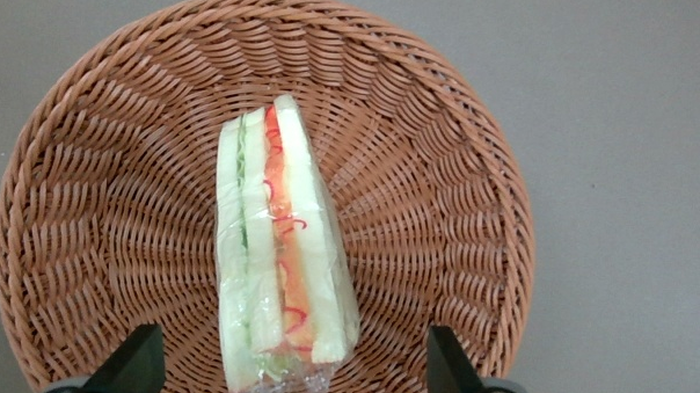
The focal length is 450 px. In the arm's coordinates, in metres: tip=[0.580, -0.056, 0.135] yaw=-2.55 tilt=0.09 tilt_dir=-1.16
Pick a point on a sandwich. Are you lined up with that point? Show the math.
Sandwich: at (283, 266)
Spot straight below the gripper: (300, 323)
Gap right in the image ~ -0.007 m
Gap up in the image ~ 0.018 m
Image right, in the arm's axes = (cos(yaw), sin(yaw)) = (cos(-2.55), sin(-2.55)) = (-0.830, -0.558)
Image up, in the arm's axes = (-sin(yaw), cos(yaw)) = (0.558, -0.830)
Move = gap right * image right + gap up * image up = -0.007 * (-0.830, -0.558) + 0.018 * (0.558, -0.830) = (0.016, -0.011) m
New position = tip + move = (0.580, -0.056) + (0.016, -0.011) = (0.596, -0.067) m
Length of the move = sqrt(0.016**2 + (-0.011)**2) = 0.019 m
Lined up (within 0.02 m)? 0.019 < 0.02, so yes
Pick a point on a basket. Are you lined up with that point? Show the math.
Basket: at (74, 195)
Spot straight below the gripper: (300, 323)
Gap right in the image ~ -0.137 m
Gap up in the image ~ 0.042 m
Image right, in the arm's axes = (cos(yaw), sin(yaw)) = (cos(-2.55), sin(-2.55)) = (-0.830, -0.558)
Image up, in the arm's axes = (-sin(yaw), cos(yaw)) = (0.558, -0.830)
Move = gap right * image right + gap up * image up = -0.137 * (-0.830, -0.558) + 0.042 * (0.558, -0.830) = (0.137, 0.042) m
New position = tip + move = (0.580, -0.056) + (0.137, 0.042) = (0.717, -0.014) m
Length of the move = sqrt(0.137**2 + 0.042**2) = 0.143 m
Lined up (within 0.02 m)? 0.143 >= 0.02, so no
